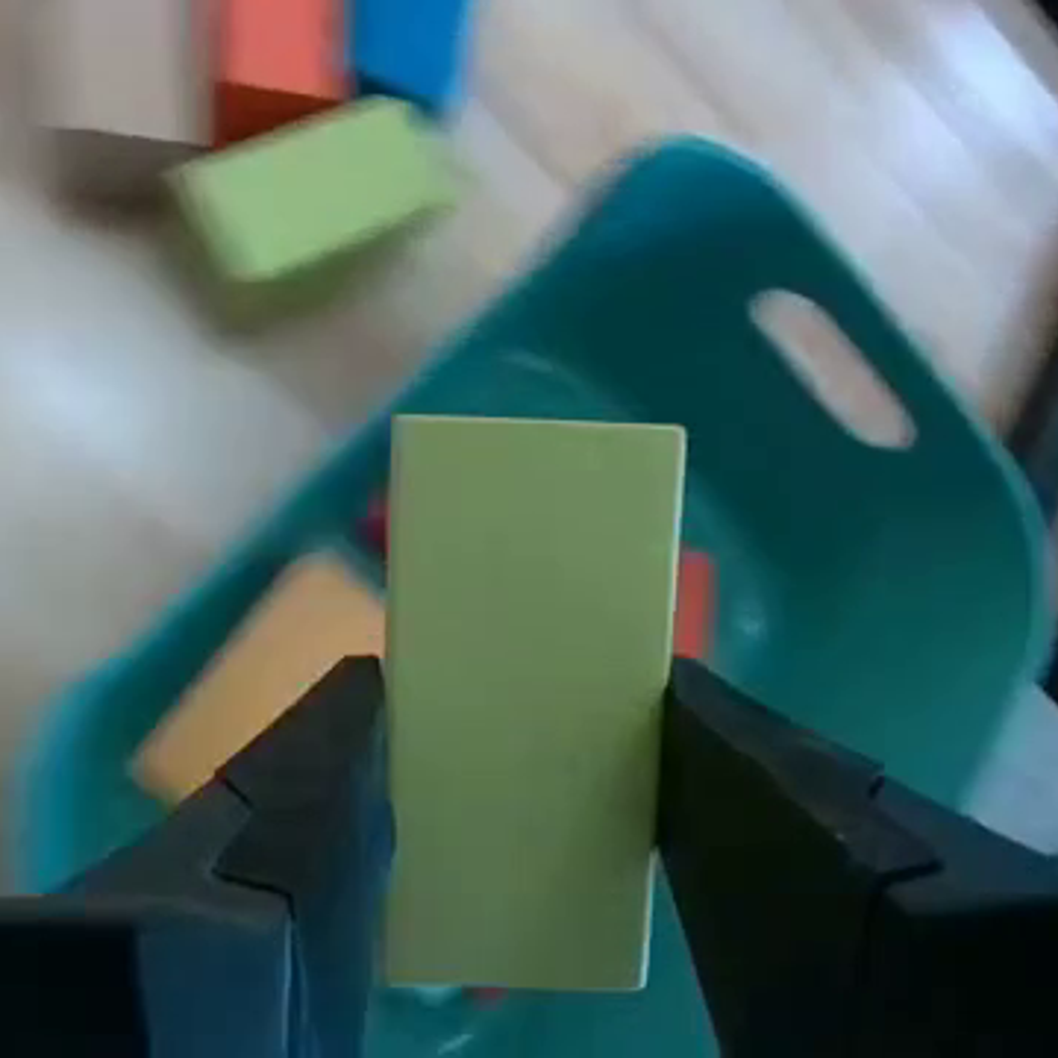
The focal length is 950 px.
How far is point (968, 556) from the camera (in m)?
0.229
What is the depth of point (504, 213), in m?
0.275
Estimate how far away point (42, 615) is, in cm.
20.9
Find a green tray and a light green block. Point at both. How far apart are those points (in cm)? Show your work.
Green tray: pixel (959, 592), depth ≈ 23.0 cm
Light green block: pixel (533, 692), depth ≈ 9.5 cm
Difference in the image plane ≈ 11.9 cm
Depth difference = 23.0 − 9.5 = 13.5 cm
Distance = √(difference in the image plane² + depth difference²) = √(11.9² + 13.5²) = 18.0 cm
